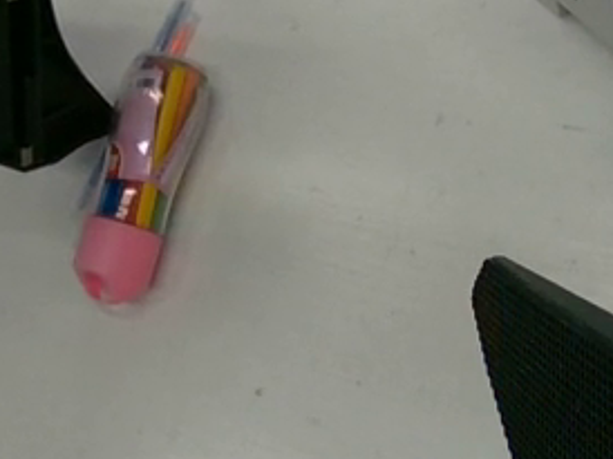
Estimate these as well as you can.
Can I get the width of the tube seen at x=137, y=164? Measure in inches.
Approximately 1.7 in
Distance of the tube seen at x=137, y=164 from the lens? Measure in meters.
Approximately 0.459 m
